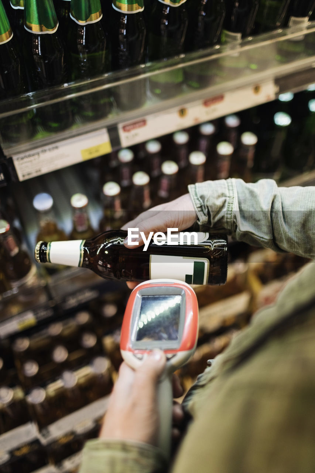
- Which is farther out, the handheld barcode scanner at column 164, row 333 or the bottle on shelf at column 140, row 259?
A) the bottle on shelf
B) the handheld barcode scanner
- A)
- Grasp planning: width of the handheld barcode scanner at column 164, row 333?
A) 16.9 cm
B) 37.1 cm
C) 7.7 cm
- C)
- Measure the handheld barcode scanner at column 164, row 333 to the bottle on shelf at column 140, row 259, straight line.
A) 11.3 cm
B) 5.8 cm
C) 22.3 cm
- A)
